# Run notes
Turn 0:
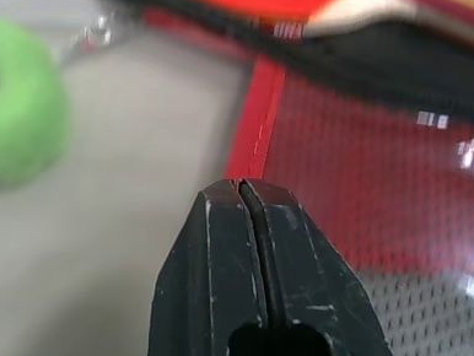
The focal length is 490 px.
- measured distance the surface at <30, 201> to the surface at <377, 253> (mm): 102
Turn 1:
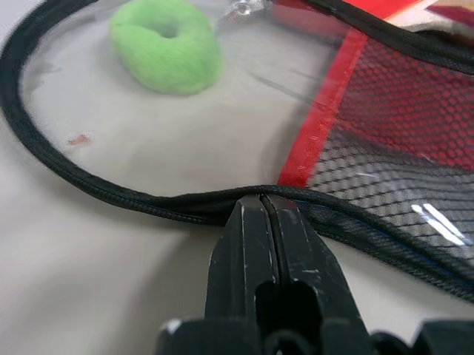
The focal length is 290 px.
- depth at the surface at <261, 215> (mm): 75
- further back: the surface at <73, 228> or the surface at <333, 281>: surface at <73, 228>
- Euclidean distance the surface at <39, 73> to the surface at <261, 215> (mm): 128
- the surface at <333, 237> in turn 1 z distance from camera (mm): 98
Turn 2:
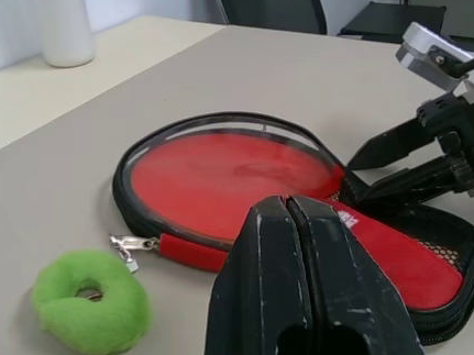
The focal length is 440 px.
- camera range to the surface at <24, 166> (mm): 391
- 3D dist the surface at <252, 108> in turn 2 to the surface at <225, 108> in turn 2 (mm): 30
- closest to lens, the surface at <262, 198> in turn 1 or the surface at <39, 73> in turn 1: surface at <262, 198> in turn 1
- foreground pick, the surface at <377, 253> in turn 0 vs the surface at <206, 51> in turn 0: surface at <377, 253> in turn 0
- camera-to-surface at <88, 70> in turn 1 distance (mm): 137
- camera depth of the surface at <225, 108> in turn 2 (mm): 486
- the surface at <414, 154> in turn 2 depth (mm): 384
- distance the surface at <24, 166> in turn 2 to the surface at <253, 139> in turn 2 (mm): 207
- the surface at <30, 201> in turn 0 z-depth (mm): 144
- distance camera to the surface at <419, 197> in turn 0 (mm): 147
